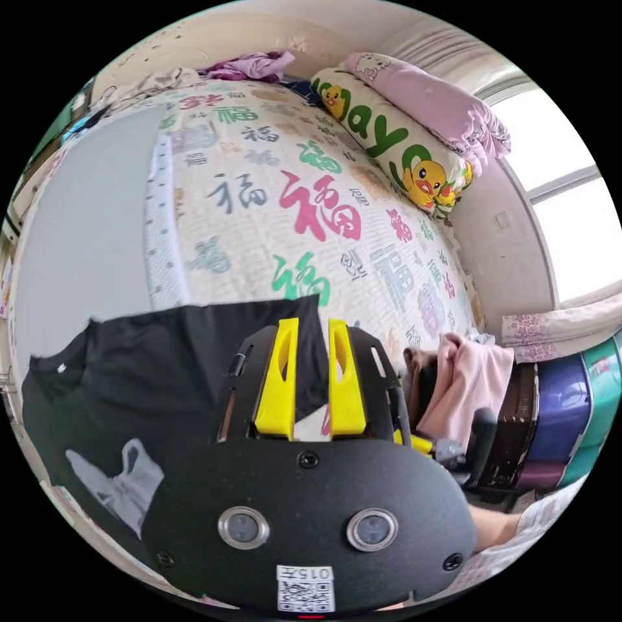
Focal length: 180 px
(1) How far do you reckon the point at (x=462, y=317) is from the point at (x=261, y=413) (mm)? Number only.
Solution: 937
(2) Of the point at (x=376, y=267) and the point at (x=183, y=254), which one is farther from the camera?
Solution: point at (x=376, y=267)
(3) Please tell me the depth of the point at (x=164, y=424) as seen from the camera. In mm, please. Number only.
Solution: 175
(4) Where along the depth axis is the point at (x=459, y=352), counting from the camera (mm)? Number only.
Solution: 257
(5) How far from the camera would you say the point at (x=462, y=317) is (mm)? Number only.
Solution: 669
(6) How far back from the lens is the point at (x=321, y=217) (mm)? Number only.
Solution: 371
